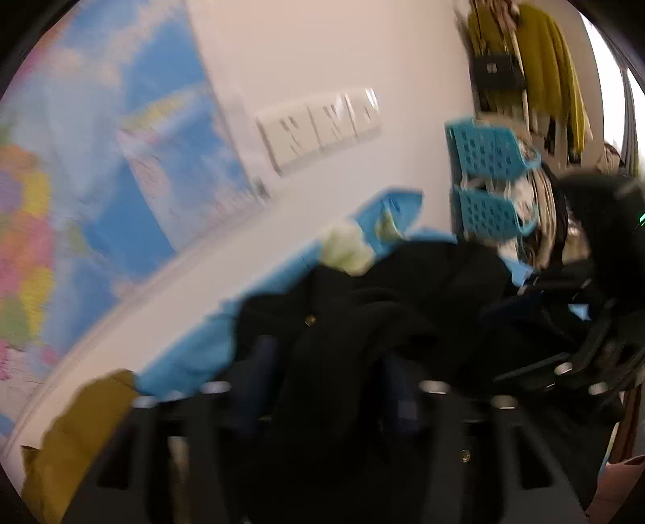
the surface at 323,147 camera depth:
34.1 cm
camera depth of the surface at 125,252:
22.4 cm
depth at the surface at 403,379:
8.0 cm
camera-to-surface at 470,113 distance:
61.7 cm
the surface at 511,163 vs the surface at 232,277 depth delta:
15.7 cm
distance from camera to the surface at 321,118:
31.6 cm
